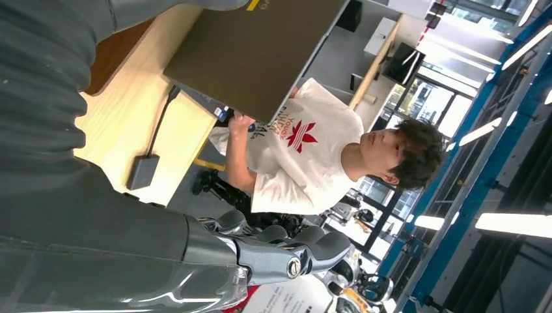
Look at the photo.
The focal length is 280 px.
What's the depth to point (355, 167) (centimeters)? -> 93 centimeters
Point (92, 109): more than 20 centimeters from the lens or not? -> Yes
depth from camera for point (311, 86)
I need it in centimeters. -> 106 centimeters
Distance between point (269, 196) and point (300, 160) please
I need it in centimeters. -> 17 centimeters
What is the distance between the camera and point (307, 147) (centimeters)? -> 99 centimeters
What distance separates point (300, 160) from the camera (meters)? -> 0.97 meters
